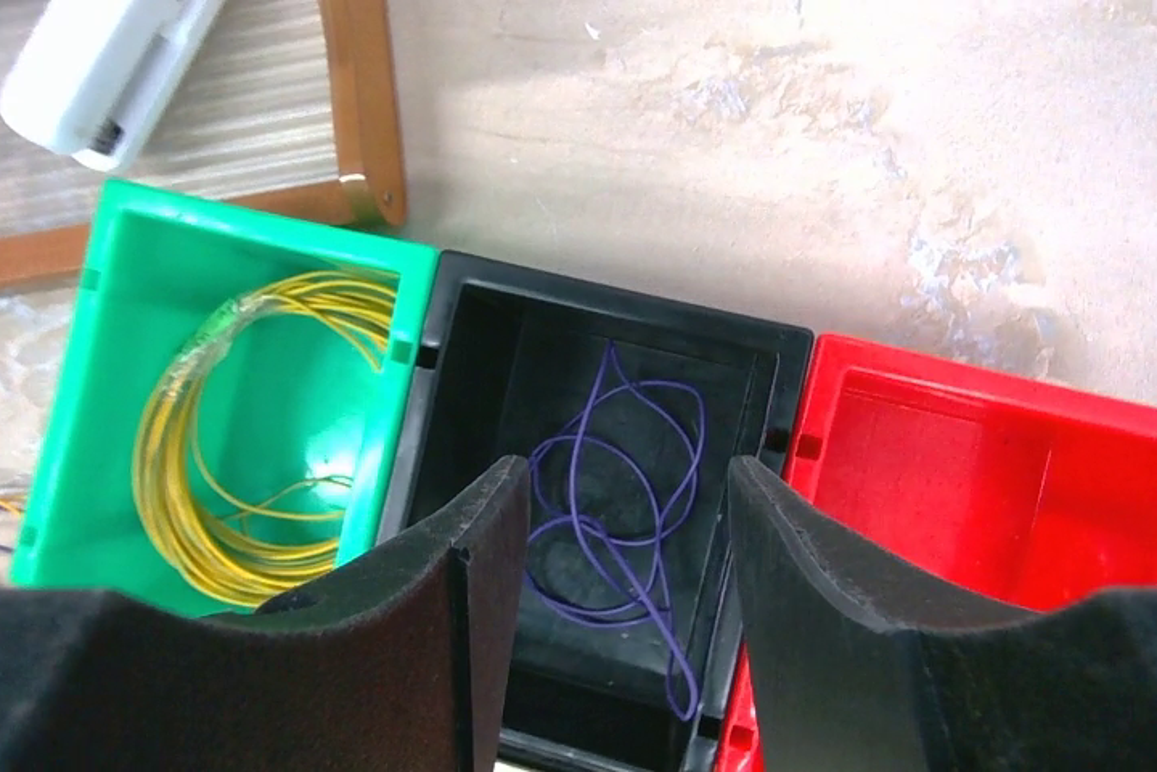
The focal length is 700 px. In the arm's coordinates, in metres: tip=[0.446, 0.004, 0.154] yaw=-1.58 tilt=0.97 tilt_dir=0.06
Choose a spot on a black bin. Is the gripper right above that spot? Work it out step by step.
Black bin: at (487, 312)
Going straight down, the gripper lands at: (666, 458)
Offset right in the image ≈ -0.060 m
Offset up in the image ≈ 0.052 m
Image right, in the arm's axes = (cos(yaw), sin(yaw)) = (cos(-1.58), sin(-1.58)) = (-0.009, -1.000)
Image up, in the arm's axes = (-sin(yaw), cos(yaw)) = (1.000, -0.009)
Move = offset right × image right + offset up × image up = -0.060 × (-0.009, -1.000) + 0.052 × (1.000, -0.009) = (0.053, 0.060) m
Goal = tip + move = (0.446, 0.004) + (0.053, 0.060) = (0.499, 0.064) m
Length of the move = √(0.053² + 0.060²) = 0.080 m
Lined up (within 0.02 m)? 0.080 ≥ 0.02, so no
